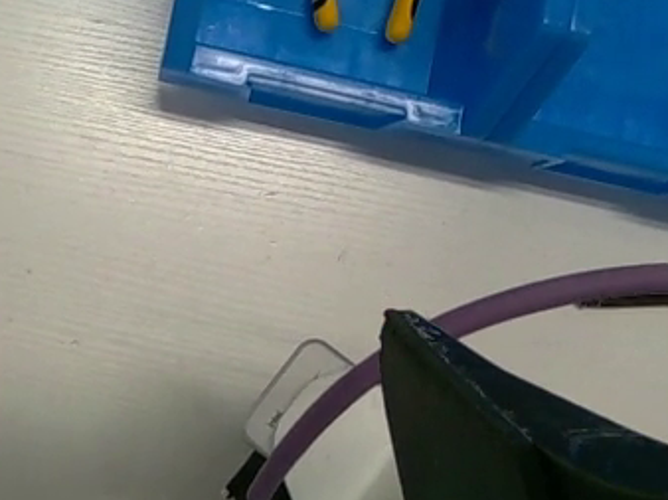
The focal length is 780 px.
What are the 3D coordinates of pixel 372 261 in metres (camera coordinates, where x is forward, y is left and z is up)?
(0.414, -0.019, -0.006)

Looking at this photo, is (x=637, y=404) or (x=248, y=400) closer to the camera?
(x=248, y=400)

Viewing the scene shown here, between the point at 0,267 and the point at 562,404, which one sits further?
the point at 0,267

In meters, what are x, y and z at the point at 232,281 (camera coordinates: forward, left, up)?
(0.395, 0.052, -0.016)

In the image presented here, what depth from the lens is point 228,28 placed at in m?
0.39

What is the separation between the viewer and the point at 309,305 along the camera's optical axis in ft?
1.33

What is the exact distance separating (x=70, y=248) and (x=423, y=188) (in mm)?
186

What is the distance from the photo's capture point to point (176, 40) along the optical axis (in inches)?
12.64

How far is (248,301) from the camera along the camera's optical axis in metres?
0.40

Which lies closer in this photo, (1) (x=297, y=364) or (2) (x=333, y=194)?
(1) (x=297, y=364)

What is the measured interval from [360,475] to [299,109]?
186 millimetres

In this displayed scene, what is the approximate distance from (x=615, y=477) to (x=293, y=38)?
13.90 inches

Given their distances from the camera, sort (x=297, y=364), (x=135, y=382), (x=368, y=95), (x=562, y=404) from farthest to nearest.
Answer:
(x=135, y=382) > (x=368, y=95) > (x=297, y=364) > (x=562, y=404)

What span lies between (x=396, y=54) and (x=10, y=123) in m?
0.20

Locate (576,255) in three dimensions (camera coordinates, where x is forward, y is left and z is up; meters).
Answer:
(0.444, -0.128, -0.003)

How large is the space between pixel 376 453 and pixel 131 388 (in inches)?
7.12

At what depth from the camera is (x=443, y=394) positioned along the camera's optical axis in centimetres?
11.2

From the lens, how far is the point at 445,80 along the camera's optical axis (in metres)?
0.40

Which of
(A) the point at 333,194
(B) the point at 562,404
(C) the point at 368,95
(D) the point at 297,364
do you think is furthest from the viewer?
(A) the point at 333,194

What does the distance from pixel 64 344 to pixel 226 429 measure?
0.09m

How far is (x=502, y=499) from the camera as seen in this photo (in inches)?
3.56

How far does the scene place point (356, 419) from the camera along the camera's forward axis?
0.802 ft

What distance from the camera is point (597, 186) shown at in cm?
44.6
